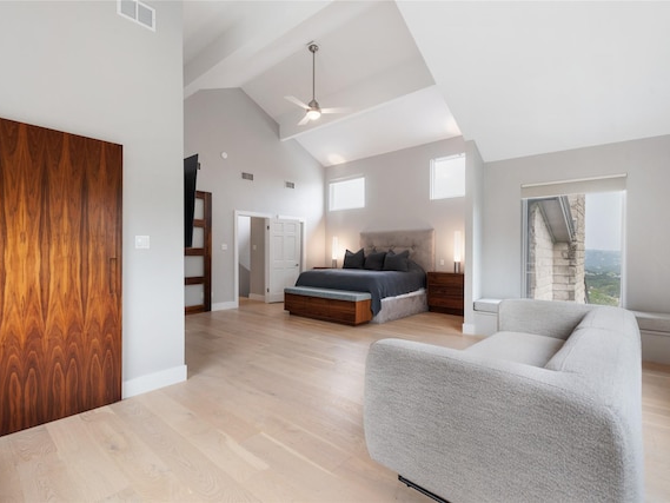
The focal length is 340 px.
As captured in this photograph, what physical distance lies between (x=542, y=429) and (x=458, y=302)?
16.8 ft

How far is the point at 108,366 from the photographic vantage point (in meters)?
2.35

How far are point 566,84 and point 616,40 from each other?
19.8 inches

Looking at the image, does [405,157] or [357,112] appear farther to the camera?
[405,157]

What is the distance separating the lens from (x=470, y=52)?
3.34 meters

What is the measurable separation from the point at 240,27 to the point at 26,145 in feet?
8.76

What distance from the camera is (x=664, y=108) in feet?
11.3

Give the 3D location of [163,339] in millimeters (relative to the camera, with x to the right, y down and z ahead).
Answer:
(-1402, 719, 2712)

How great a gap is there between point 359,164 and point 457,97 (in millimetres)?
4069

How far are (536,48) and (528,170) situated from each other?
1768 mm

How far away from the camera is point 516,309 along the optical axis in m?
2.68

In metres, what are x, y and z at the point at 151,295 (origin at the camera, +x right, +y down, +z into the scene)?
(-1.45, 0.35, 2.63)

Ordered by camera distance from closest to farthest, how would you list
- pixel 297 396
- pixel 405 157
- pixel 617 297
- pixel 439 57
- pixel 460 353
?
pixel 460 353
pixel 297 396
pixel 439 57
pixel 617 297
pixel 405 157

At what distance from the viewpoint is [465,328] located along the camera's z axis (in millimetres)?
4575

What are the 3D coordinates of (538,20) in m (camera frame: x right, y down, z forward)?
(1.70, -1.94, 2.93)

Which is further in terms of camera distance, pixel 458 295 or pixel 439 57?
pixel 458 295

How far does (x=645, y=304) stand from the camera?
386 cm

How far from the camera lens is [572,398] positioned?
95 centimetres

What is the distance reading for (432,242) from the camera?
6681mm

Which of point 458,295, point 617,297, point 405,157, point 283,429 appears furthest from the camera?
point 405,157

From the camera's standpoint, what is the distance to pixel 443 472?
123 centimetres

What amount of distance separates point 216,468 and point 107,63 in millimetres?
2754

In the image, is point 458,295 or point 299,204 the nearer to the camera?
point 458,295
